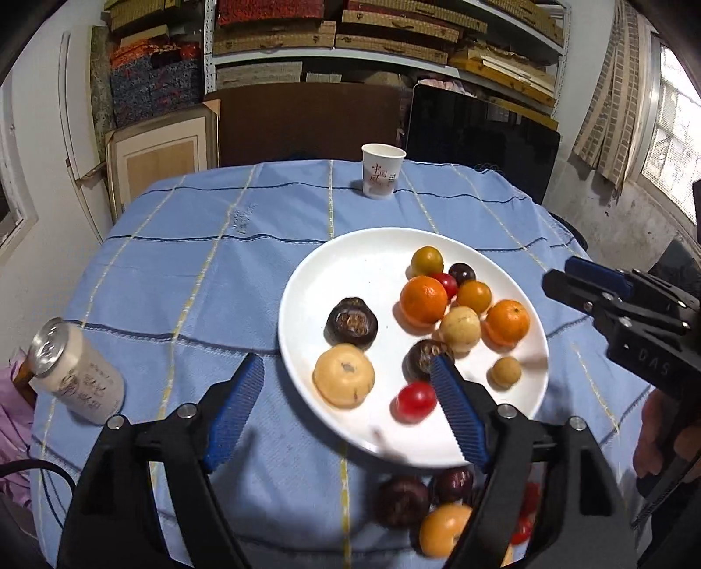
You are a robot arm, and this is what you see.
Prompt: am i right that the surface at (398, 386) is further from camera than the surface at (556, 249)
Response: no

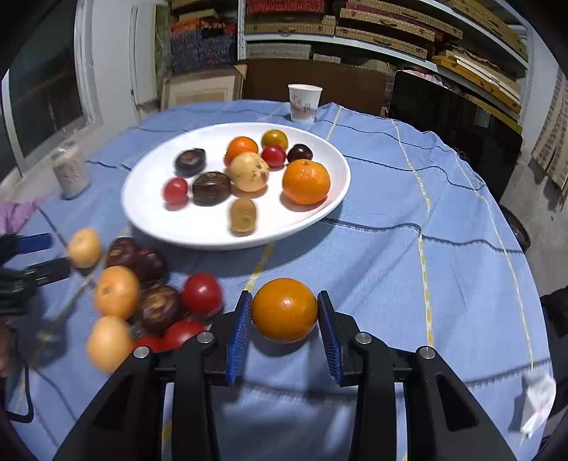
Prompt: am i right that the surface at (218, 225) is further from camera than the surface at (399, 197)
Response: no

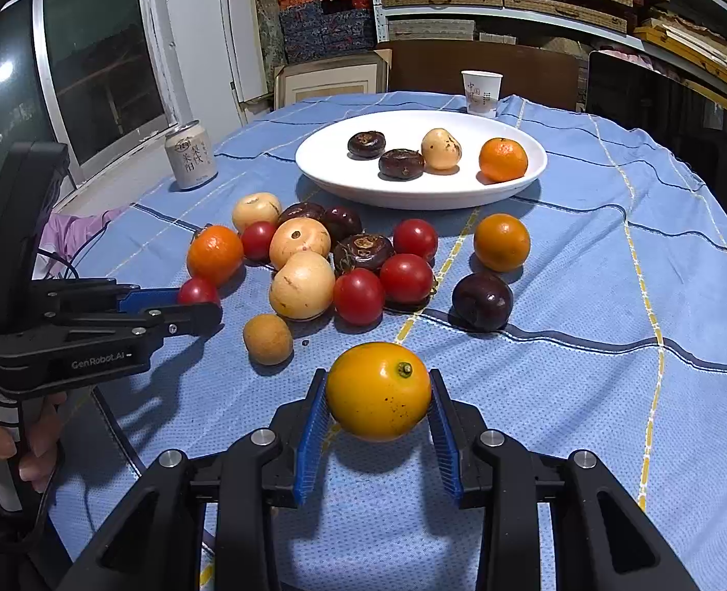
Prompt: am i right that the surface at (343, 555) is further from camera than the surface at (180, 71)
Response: no

